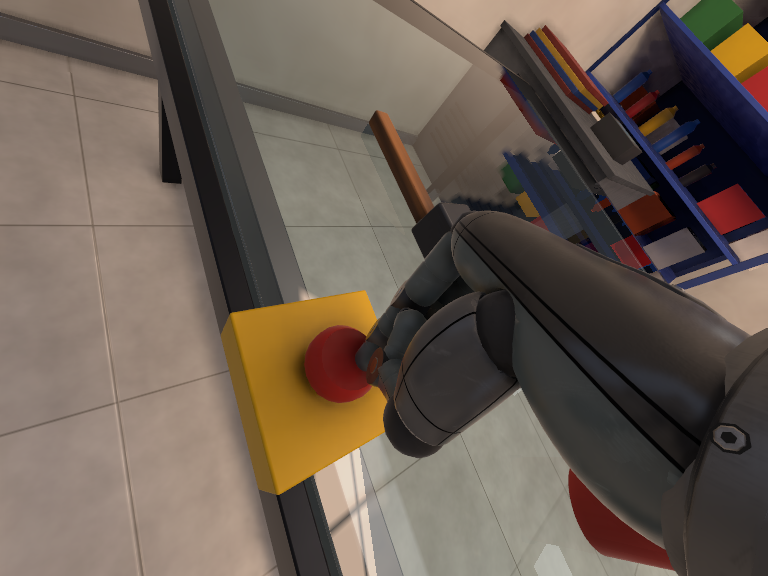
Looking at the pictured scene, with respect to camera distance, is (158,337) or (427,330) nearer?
(427,330)

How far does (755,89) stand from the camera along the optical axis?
6.397 feet

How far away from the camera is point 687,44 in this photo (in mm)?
1989

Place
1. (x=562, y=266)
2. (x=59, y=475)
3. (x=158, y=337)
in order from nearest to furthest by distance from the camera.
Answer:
1. (x=562, y=266)
2. (x=59, y=475)
3. (x=158, y=337)

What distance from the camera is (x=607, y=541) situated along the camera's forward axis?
0.317m

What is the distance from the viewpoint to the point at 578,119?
1512 millimetres

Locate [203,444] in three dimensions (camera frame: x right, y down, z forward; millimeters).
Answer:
(-508, 440, 826)

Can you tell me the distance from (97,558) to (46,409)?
35.4 cm

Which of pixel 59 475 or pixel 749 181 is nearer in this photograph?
pixel 59 475

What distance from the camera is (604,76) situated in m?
2.434

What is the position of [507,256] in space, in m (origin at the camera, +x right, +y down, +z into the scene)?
(0.039, -0.010, 0.093)

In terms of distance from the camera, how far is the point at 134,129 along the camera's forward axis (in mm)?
1115

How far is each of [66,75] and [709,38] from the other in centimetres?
372.3

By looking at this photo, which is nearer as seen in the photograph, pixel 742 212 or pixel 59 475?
pixel 59 475

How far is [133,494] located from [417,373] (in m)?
0.995

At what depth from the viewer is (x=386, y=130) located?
1.448 ft

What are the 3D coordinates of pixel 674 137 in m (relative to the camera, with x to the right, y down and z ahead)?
(2.295, -1.189, 2.320)

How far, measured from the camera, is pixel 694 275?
10.499 ft

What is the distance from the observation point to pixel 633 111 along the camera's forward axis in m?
2.475

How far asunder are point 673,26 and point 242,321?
3.258m

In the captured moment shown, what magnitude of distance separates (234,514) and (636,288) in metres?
1.063

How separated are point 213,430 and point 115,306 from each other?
459 mm

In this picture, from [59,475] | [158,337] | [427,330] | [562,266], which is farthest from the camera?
[158,337]
